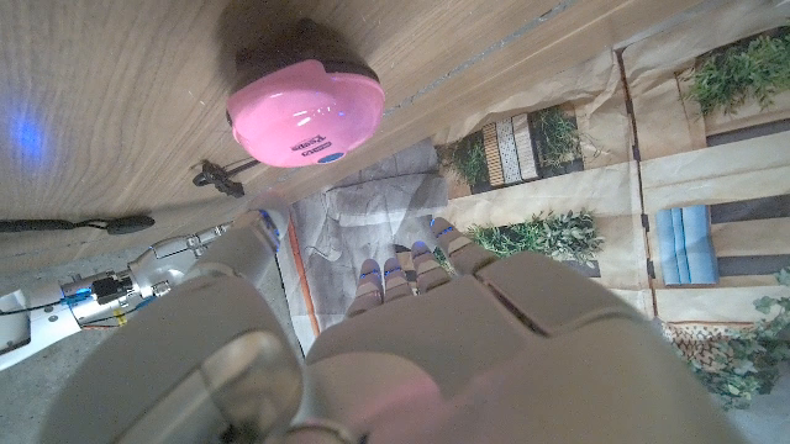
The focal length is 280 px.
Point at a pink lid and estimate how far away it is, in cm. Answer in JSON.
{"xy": [305, 111], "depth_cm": 17.2}
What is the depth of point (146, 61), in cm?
18.0
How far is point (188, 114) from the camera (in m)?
0.252
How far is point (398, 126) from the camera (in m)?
0.499
